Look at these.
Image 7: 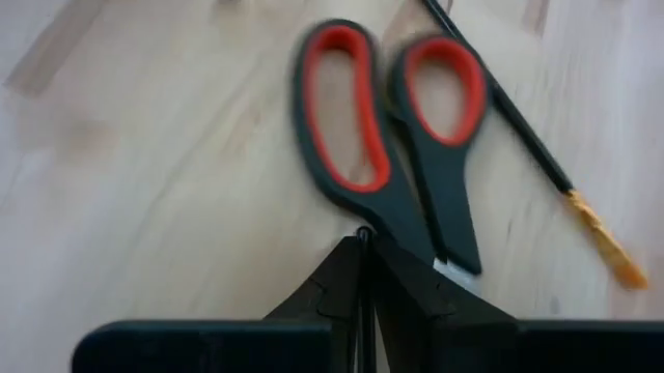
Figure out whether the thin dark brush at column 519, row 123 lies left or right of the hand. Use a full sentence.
With respect to the fingers, the thin dark brush at column 519, row 123 is located on the right.
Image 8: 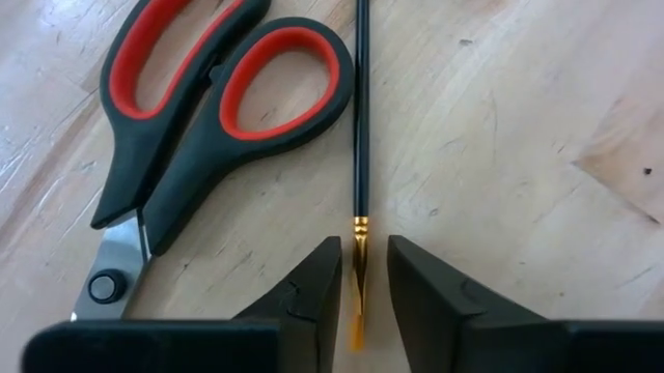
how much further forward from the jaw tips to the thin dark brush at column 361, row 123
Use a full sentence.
Measured along the approach axis, the fingertips are short of the thin dark brush at column 361, row 123 by 1.3 cm.
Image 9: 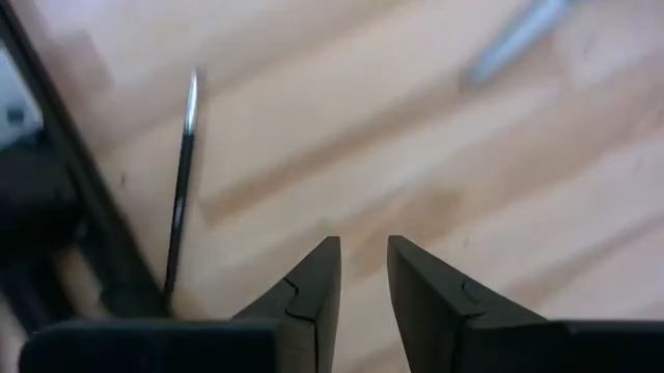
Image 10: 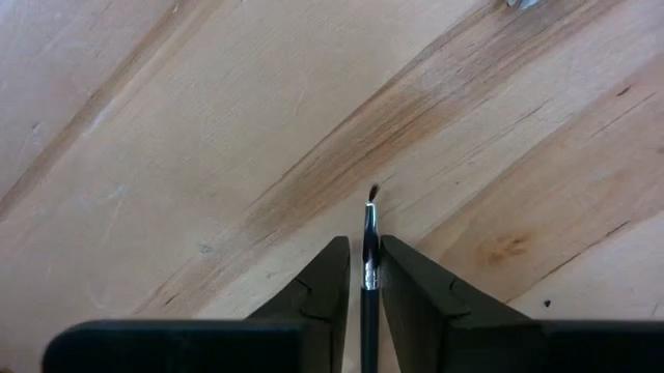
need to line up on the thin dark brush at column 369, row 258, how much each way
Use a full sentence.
To face the thin dark brush at column 369, row 258 head-on, the hand should translate 0.2 cm to the right and 0.4 cm down.
